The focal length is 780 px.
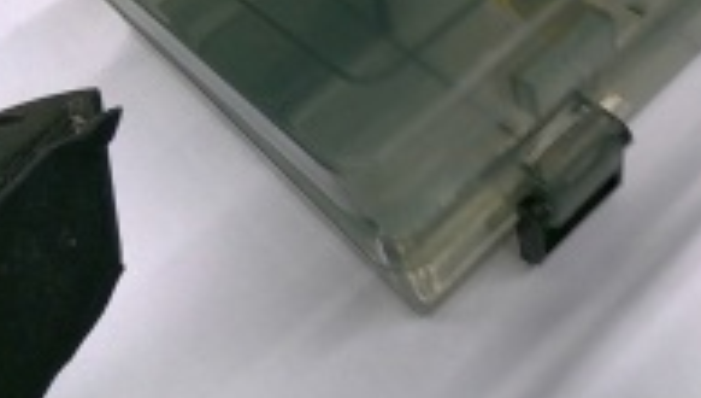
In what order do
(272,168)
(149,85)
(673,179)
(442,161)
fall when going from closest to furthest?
(442,161)
(673,179)
(272,168)
(149,85)

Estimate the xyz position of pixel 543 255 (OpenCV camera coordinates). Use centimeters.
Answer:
(4.0, 1.1, 16.1)

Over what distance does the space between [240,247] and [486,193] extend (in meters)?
0.067

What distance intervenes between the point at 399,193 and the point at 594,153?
44 mm

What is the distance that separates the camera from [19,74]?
228 millimetres

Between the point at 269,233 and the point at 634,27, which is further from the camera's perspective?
the point at 269,233

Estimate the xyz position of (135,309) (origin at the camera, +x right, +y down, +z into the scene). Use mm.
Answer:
(-48, 24, 184)

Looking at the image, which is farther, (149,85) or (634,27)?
(149,85)

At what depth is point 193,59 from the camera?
16.5 cm

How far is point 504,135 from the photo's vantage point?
133 mm

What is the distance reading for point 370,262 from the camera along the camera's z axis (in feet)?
0.532

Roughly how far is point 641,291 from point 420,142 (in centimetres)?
6.8

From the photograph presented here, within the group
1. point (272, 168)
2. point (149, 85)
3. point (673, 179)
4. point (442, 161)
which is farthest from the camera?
point (149, 85)

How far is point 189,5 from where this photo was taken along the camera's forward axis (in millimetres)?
168

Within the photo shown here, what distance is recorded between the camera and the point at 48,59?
0.229 metres

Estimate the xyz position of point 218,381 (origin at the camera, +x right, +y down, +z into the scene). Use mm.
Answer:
(-27, 38, 171)

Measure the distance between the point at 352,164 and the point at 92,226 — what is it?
44 millimetres

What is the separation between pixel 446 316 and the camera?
167 millimetres

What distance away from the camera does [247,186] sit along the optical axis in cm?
19.4

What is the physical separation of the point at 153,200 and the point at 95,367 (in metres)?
0.041

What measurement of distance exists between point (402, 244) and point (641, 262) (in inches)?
2.27

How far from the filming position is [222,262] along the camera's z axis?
185 mm
